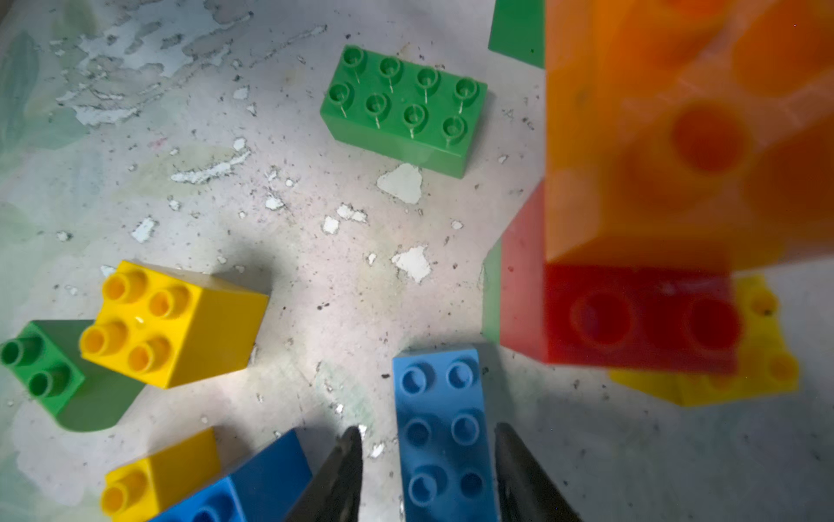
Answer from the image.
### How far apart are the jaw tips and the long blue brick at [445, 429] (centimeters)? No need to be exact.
1

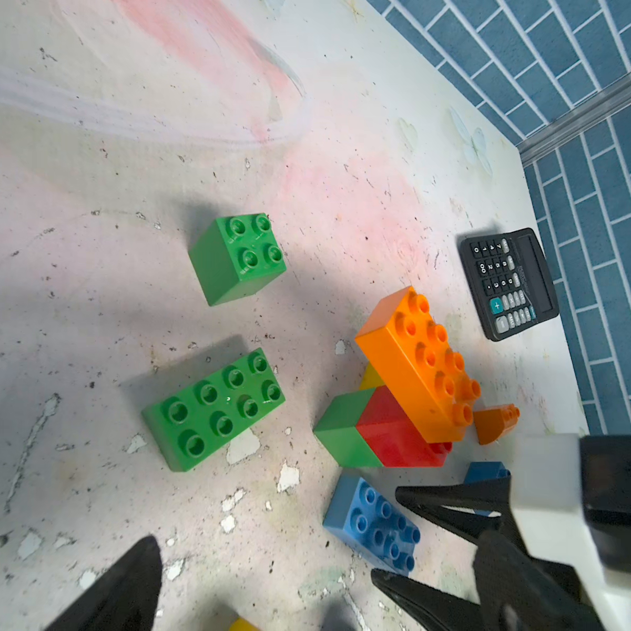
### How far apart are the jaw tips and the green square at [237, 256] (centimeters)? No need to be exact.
13

